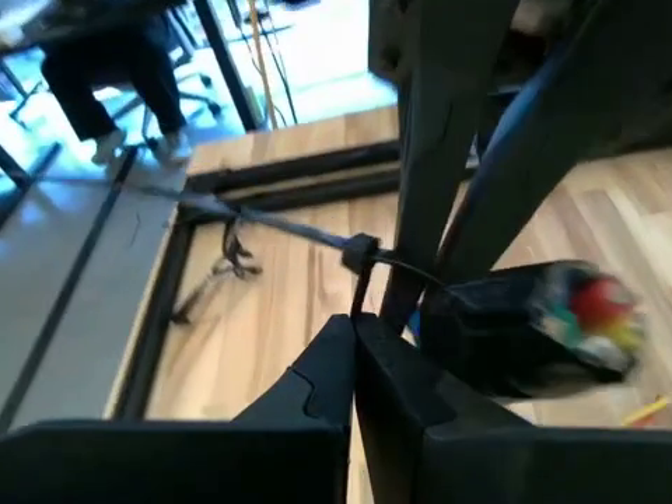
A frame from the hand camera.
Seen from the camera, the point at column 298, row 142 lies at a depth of 60.2 centimeters.
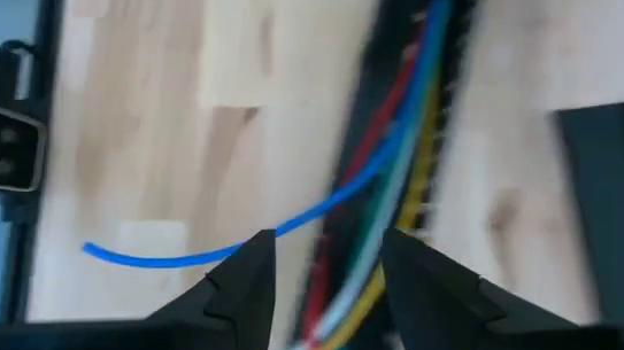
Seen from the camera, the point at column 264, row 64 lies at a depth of 23.6 centimeters.
